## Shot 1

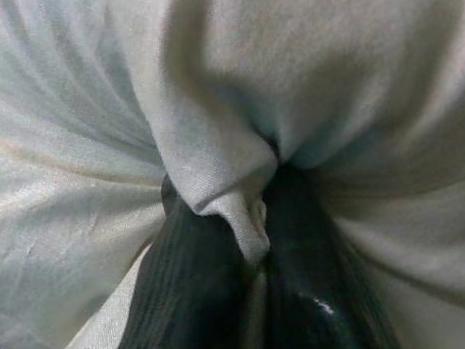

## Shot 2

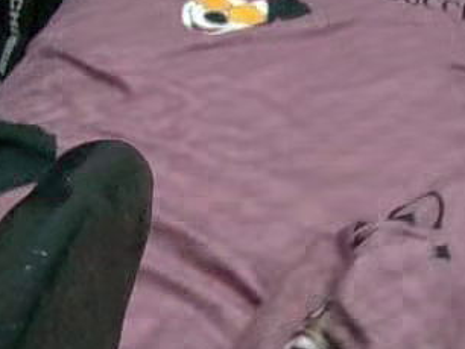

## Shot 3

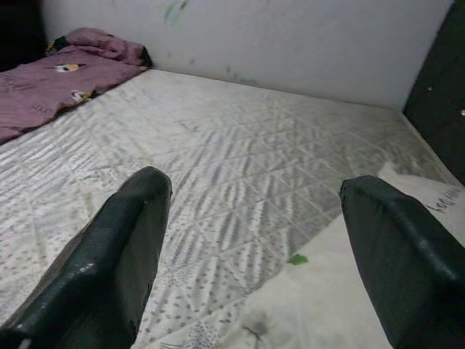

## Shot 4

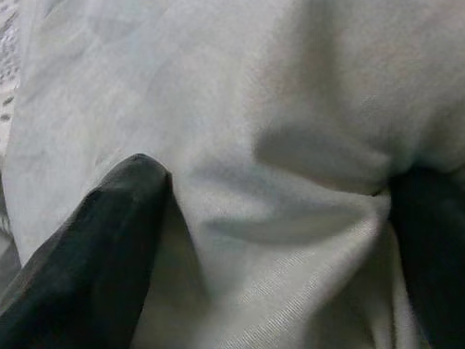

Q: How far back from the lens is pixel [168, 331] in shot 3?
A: Somewhere near 0.451 m.
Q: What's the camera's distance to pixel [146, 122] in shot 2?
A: That's 0.470 m.
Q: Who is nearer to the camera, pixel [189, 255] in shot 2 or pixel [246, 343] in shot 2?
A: Should be pixel [246, 343] in shot 2.
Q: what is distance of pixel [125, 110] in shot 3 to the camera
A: Roughly 1.076 m from the viewpoint.
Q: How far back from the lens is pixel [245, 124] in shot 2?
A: Around 0.481 m.
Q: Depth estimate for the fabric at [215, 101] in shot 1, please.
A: Estimated at 0.059 m.
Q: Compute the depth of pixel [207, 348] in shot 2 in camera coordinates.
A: Close to 0.320 m.
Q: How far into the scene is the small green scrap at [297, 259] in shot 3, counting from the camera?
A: Approximately 0.454 m.
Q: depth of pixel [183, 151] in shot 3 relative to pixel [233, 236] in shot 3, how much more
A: That's about 0.255 m.
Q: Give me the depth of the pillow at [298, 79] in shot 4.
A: I'd say 0.066 m.
